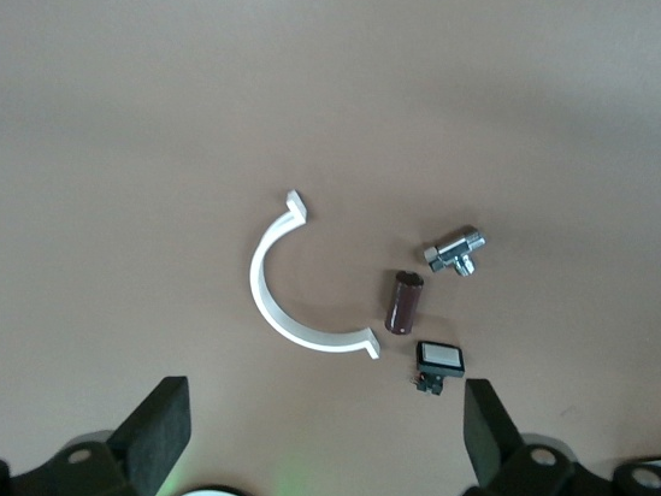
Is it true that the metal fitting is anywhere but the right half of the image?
No

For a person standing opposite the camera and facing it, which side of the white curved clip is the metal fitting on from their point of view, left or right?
Left

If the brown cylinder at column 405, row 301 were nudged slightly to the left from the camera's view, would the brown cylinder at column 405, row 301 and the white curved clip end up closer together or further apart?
Closer together

